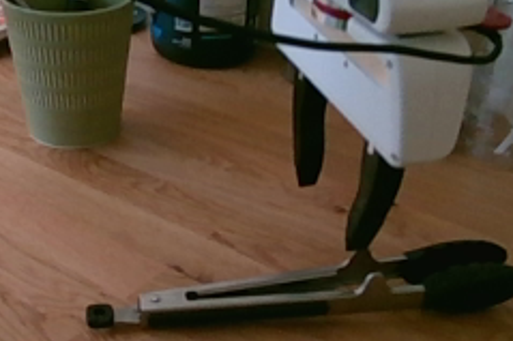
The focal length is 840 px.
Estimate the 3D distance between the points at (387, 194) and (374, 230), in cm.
3.3
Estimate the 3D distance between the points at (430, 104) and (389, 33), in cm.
4.6
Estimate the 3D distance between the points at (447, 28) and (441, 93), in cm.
3.6
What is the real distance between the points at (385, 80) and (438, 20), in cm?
4.7
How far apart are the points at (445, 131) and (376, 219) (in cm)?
10.4
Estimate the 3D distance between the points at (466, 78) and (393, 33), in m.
0.049
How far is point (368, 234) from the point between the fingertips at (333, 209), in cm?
4.9
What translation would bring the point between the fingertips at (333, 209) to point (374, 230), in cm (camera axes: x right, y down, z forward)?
1.8, 1.4, -4.6
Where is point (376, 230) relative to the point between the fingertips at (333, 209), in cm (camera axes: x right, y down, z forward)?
2.0, 1.4, -4.5
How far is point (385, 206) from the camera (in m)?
0.560
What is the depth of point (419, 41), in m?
0.459
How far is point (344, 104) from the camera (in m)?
0.539
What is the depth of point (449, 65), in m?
0.462
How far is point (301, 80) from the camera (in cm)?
61.8
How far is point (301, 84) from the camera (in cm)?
61.9
